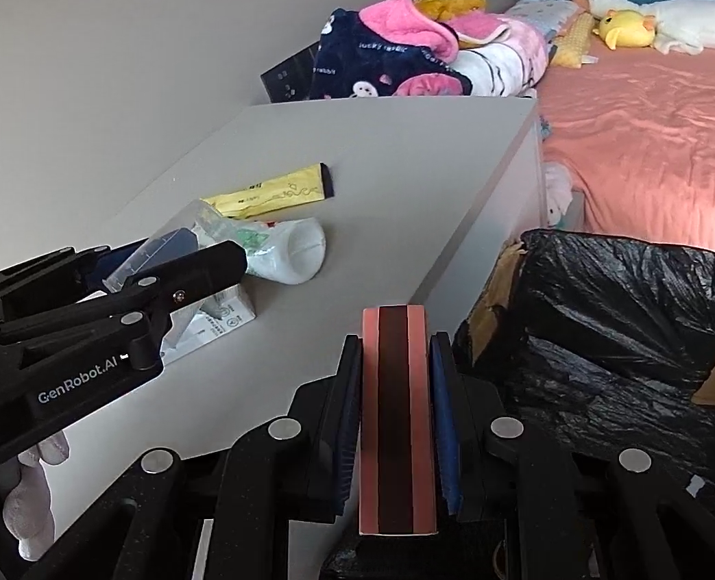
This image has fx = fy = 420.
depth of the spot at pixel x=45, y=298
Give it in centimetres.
14.8
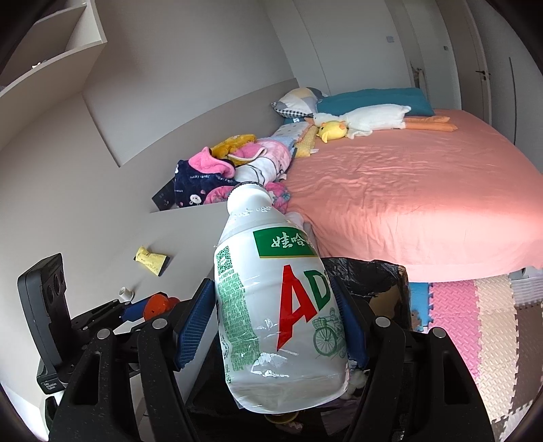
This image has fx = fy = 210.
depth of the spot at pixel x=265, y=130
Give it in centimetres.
151.1
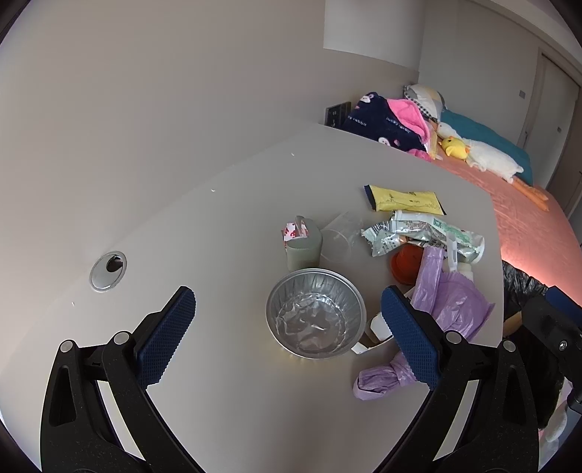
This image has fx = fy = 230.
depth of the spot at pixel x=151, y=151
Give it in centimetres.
24.9
